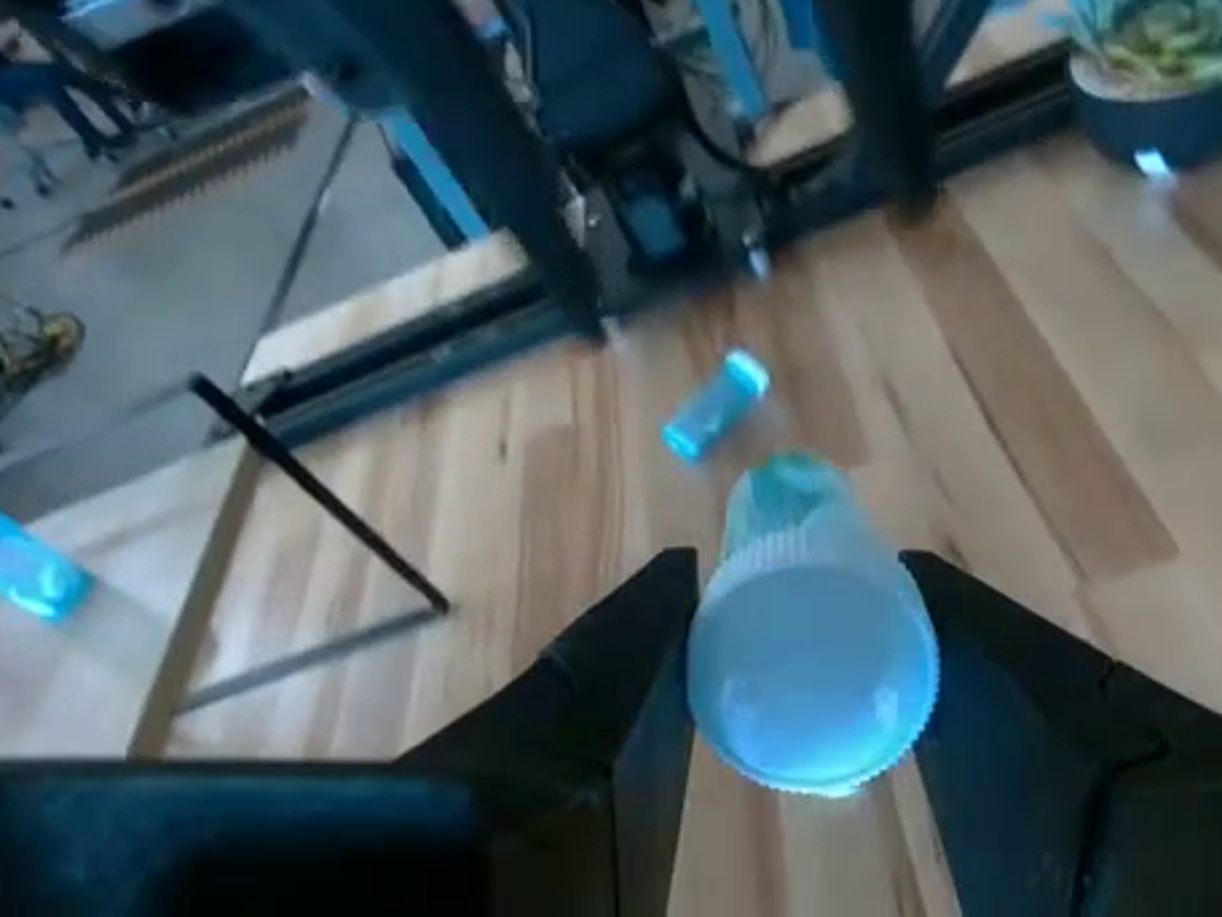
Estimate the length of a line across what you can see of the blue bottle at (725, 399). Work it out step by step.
Real size ≈ 6.8 cm
Opposite edges: (676, 456), (758, 361)
Size in the image = √((758 - 676)² + (456 - 361)²) = 125 px
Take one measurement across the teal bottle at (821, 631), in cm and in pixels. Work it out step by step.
Real size ≈ 2.4 cm
Opposite edges: (700, 596), (940, 665)
Size in the image = √((940 - 700)² + (665 - 596)²) = 250 px
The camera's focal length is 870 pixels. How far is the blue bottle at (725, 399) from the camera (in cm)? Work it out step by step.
Depth = focal length × real size / size in the image = 870 × 6.8 / 125 = 47.3 cm
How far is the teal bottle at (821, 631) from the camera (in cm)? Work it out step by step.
Depth = focal length × real size / size in the image = 870 × 2.4 / 250 = 8.4 cm
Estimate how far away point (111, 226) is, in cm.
435.3
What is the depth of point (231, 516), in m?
0.336
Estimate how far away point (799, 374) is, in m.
0.480
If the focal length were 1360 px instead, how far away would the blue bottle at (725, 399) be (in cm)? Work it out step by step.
Depth = focal length × real size / size in the image = 1360 × 6.8 / 125 = 74.0 cm
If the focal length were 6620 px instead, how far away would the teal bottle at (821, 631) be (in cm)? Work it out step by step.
Depth = focal length × real size / size in the image = 6620 × 2.4 / 250 = 63.6 cm
